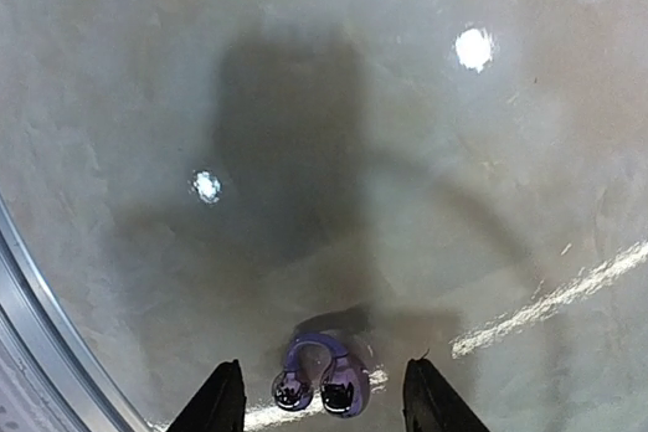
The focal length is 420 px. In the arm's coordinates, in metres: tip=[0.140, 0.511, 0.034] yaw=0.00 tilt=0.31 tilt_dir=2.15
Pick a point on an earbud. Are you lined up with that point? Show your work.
Earbud: at (345, 379)
Spot straight below the gripper: (334, 339)
Offset right in the image ≈ 0.004 m
Offset up in the image ≈ -0.006 m
Image right, in the arm's axes = (cos(yaw), sin(yaw)) = (cos(0.00), sin(0.00)) = (1.000, 0.000)
Image up, in the arm's axes = (-sin(yaw), cos(yaw)) = (0.000, 1.000)
Move = offset right × image right + offset up × image up = 0.004 × (1.000, 0.000) + (-0.006) × (0.000, 1.000) = (0.004, -0.006) m
Target = tip + move = (0.140, 0.511) + (0.004, -0.006) = (0.144, 0.505) m
Distance to move = √(0.004² + (-0.006)²) = 0.007 m
Lined up (within 0.02 m)? 0.007 < 0.02, so yes
